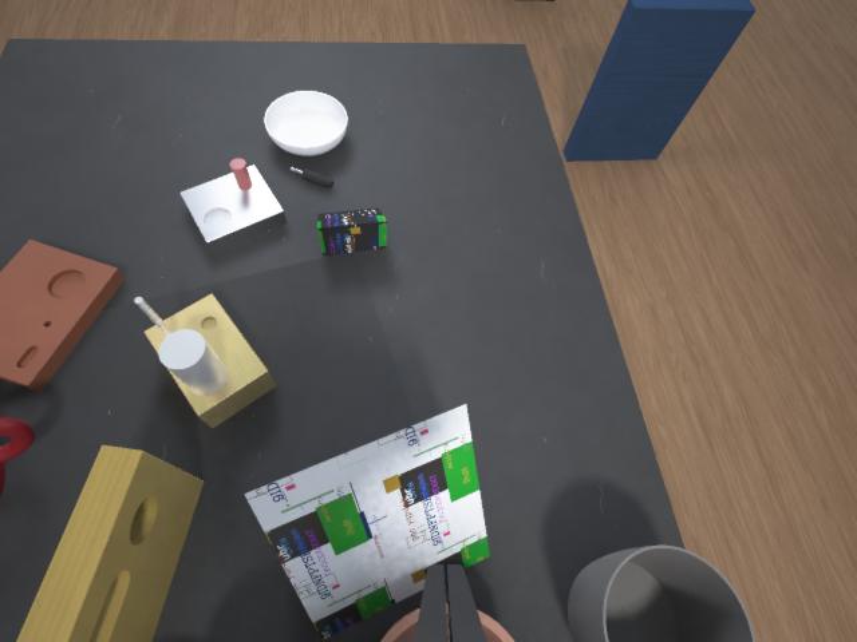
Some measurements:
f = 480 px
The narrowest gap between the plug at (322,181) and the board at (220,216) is 1 in.
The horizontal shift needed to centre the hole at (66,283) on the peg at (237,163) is 6 in.
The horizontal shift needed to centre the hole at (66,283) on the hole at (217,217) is 5 in.
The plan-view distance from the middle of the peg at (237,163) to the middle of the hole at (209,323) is 6 in.
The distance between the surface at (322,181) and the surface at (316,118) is 3 in.
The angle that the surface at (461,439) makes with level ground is 56°.
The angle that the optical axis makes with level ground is 62°.
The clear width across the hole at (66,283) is 1 in.
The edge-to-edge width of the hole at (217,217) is 1 in.
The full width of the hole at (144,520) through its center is 1 in.
